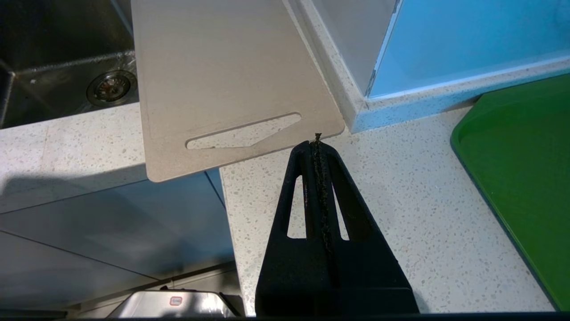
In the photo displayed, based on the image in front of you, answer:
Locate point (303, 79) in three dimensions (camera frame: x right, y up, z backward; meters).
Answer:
(0.023, 0.116, -0.399)

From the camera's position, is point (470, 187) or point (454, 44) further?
point (470, 187)

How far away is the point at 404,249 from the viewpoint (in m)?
0.29

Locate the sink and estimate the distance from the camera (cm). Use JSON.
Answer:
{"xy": [58, 53], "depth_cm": 69.1}

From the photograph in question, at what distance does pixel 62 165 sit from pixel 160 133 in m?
0.12

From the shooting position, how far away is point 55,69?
0.71m

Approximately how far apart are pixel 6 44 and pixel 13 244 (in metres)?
0.49

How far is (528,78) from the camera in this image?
363mm

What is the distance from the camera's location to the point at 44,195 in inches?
13.86

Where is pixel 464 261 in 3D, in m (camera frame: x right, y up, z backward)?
(0.181, -0.101, -0.287)

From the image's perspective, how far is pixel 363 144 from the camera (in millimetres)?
354

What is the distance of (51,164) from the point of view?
0.35m

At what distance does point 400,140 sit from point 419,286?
17.0cm

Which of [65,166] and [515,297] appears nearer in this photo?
[515,297]

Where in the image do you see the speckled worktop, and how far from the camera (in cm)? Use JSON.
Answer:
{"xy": [401, 214], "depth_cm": 31.1}

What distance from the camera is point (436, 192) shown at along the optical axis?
0.32 meters

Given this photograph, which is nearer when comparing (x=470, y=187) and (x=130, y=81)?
(x=470, y=187)

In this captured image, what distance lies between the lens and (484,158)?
0.35m

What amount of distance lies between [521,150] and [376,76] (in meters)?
0.22
